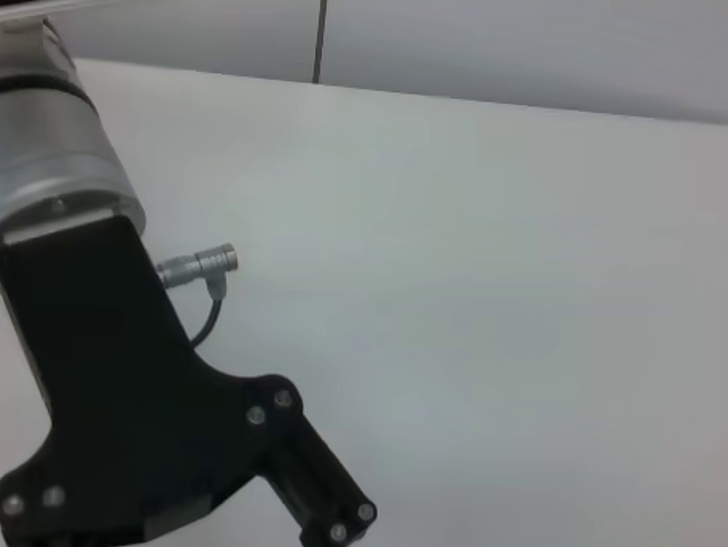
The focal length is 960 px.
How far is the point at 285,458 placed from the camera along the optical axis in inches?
9.44

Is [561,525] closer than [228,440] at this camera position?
No

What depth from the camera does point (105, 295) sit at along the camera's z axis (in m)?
0.251

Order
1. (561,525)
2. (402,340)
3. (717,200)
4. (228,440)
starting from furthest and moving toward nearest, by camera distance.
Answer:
1. (717,200)
2. (402,340)
3. (561,525)
4. (228,440)

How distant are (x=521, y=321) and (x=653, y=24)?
0.780ft

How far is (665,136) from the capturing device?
25.35 inches

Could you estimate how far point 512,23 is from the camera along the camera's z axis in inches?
24.65

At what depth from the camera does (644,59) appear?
2.124ft

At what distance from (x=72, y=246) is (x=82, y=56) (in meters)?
0.407

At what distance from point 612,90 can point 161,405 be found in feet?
1.674

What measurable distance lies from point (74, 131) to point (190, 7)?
0.381 meters

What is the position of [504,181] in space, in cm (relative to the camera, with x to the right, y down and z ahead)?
(8.6, -5.7, 59.2)

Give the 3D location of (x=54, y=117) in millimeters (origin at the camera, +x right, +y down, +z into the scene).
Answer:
(-84, -42, 265)

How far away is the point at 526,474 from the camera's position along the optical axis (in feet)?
1.498

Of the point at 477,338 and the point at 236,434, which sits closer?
the point at 236,434

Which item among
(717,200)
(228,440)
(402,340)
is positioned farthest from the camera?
(717,200)

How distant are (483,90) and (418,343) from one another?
240 mm

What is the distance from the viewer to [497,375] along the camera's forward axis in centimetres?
49.3

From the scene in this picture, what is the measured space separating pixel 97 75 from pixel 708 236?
15.25 inches

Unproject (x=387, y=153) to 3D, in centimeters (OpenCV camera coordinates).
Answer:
(1.5, -7.4, 59.4)

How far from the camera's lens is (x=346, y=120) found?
0.610m

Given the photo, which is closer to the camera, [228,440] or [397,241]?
[228,440]

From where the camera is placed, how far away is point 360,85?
0.669 metres
